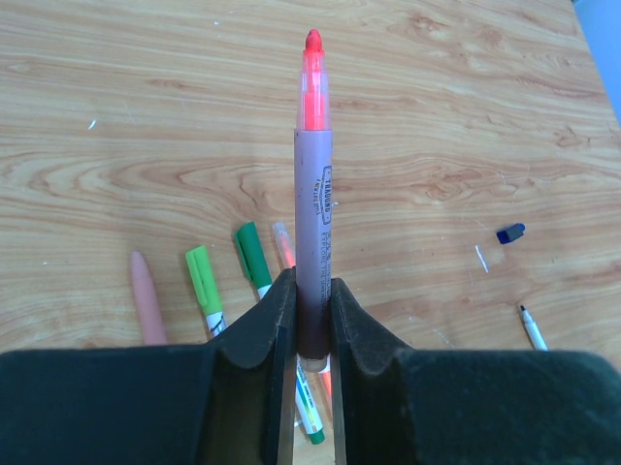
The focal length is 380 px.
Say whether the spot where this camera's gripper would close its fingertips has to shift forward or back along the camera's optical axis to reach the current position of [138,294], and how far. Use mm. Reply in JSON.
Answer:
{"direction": "forward", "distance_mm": 56}

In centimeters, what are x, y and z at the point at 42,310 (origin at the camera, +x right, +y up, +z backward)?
(-13.9, -3.8, -19.0)

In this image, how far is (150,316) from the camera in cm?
20.6

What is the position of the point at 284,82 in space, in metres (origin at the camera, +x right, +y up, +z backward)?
(-0.025, 0.121, -0.299)

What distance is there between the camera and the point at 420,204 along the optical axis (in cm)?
32.9

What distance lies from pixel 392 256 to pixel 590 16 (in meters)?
0.643

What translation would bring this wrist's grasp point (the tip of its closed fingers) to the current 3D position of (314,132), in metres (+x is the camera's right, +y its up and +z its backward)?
(0.000, 0.047, 0.047)

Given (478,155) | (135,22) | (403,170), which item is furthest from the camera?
(478,155)

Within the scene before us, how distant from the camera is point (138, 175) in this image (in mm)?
229

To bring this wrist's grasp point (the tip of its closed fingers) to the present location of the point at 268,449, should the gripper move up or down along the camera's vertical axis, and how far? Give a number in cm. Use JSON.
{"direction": "down", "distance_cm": 2.3}

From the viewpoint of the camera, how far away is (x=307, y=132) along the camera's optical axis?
0.103 m

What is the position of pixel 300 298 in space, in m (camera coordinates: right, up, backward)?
(-0.005, -0.020, -0.121)

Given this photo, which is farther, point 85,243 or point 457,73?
point 457,73

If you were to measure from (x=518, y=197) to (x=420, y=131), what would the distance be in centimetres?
13.6

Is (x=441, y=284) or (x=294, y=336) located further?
(x=441, y=284)

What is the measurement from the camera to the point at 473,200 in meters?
0.362

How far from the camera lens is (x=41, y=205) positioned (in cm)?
20.2

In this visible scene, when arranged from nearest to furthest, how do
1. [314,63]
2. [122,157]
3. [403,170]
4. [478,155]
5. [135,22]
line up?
[314,63]
[122,157]
[135,22]
[403,170]
[478,155]

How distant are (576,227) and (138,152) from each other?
45.8cm

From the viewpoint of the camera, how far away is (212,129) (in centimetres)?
26.0

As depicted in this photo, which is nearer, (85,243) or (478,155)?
(85,243)

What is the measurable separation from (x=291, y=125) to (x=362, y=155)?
6.5 cm

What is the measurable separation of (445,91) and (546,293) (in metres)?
0.228

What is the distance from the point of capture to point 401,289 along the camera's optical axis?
0.966 ft

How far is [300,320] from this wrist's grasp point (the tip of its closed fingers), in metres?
0.029

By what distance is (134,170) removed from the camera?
0.751 feet

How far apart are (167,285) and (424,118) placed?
277mm
